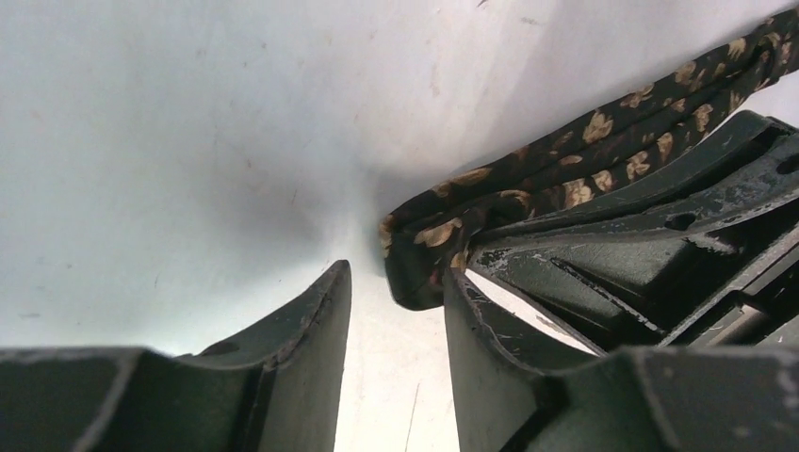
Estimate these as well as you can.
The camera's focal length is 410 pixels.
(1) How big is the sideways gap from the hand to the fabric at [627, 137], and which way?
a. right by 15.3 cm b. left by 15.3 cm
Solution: a.
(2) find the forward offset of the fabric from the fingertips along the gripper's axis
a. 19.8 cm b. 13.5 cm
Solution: b.
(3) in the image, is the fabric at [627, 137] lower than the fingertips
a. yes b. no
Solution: b.
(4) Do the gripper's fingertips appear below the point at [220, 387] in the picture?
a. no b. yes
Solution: a.
